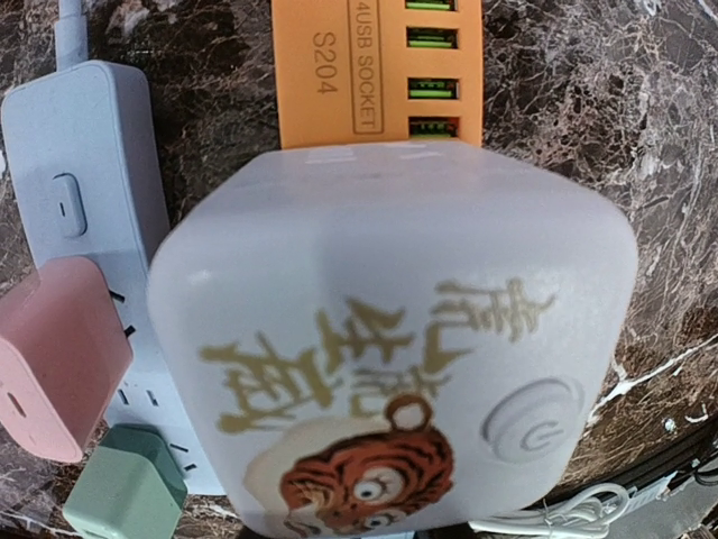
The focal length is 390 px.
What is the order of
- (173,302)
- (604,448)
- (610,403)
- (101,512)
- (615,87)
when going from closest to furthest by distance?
(173,302)
(101,512)
(615,87)
(610,403)
(604,448)

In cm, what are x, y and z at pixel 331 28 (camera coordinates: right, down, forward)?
(-0.4, -5.3, 7.3)

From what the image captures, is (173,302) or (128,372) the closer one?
(173,302)

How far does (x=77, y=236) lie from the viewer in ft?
0.299

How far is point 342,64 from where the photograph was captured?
0.077 m

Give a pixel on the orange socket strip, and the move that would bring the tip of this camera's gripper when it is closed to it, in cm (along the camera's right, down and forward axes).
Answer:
(376, 67), offset (0.4, -9.9, -1.5)

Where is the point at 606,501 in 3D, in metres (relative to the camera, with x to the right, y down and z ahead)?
(0.237, 0.212, 0.255)

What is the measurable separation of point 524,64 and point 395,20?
0.060 m

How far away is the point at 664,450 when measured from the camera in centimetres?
23.7

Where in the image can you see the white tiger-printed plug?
(392, 338)

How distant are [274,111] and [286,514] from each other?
0.343 feet

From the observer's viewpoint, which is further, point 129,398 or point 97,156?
point 129,398

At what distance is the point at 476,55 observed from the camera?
0.253 feet

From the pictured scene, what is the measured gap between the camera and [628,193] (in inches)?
5.09

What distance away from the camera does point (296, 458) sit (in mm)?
43

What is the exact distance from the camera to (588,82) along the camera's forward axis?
0.359 ft

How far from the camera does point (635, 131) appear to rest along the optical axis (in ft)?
0.387

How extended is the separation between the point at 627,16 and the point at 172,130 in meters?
0.171
